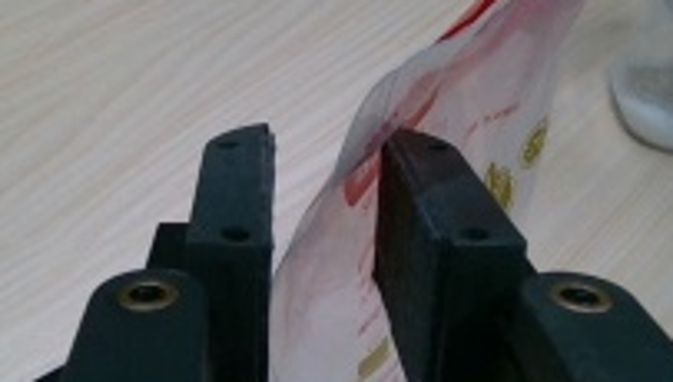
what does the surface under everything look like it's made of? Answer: It looks like pale wood or a wood-grain laminate.
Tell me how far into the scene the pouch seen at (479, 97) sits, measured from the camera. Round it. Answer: Approximately 14 cm.
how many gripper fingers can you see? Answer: Two gripper fingers are visible, one on the left and one on the right.
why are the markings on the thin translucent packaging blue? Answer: They aren't blue; the markings I can see on it are red and yellowish.
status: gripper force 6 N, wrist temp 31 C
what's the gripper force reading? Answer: The gripper force is 6 N.
